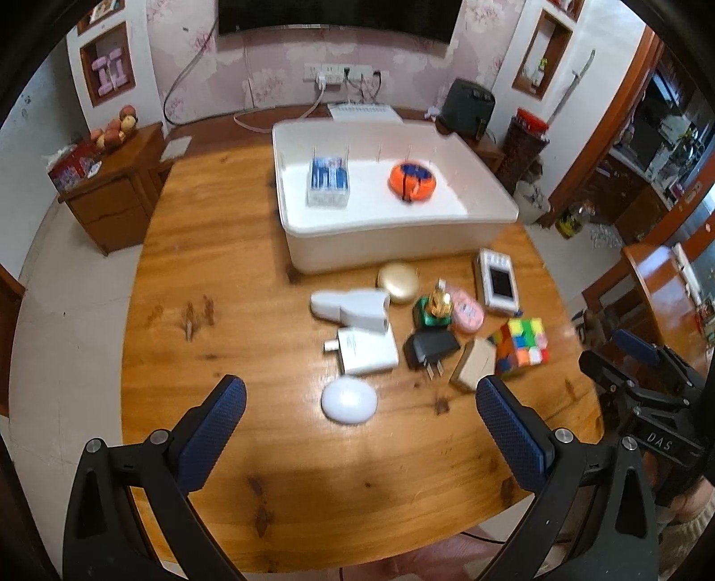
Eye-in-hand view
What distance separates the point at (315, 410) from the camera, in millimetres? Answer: The camera is 252 mm from the point at (315, 410).
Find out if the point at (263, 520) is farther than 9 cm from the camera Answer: Yes.
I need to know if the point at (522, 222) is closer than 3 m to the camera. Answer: Yes.
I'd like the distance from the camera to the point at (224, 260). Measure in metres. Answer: It's 0.316 m away.
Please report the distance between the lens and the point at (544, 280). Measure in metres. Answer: It's 0.384 m away.
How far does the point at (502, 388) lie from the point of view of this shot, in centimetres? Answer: I'd estimate 9.2 cm.
